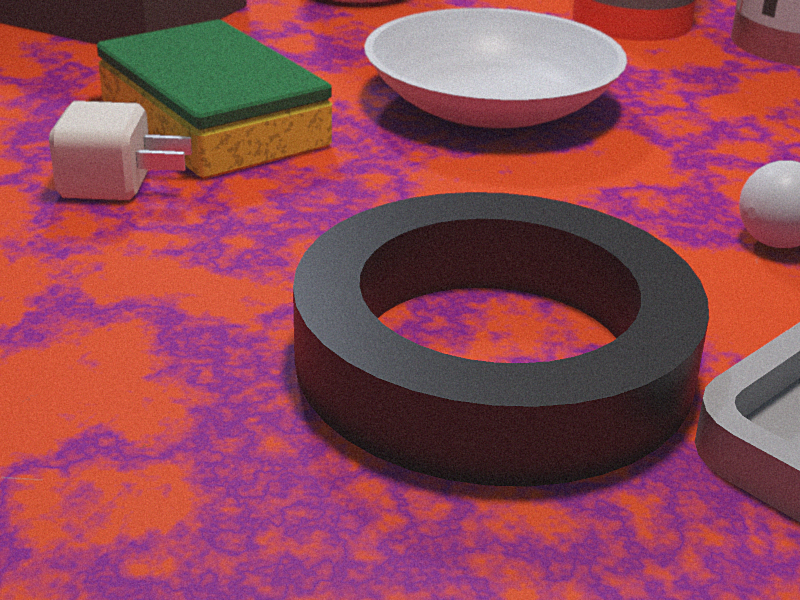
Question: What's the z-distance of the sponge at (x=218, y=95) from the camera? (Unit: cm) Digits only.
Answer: 43.4

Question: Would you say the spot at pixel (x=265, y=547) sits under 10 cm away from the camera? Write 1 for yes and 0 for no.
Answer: 0

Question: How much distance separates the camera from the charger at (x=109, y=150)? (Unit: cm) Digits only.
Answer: 40.4

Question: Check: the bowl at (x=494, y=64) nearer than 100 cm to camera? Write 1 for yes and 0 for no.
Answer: 1

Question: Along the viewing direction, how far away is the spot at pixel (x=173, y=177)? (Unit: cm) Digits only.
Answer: 43.4

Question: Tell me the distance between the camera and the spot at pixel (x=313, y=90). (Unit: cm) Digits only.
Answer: 44.3

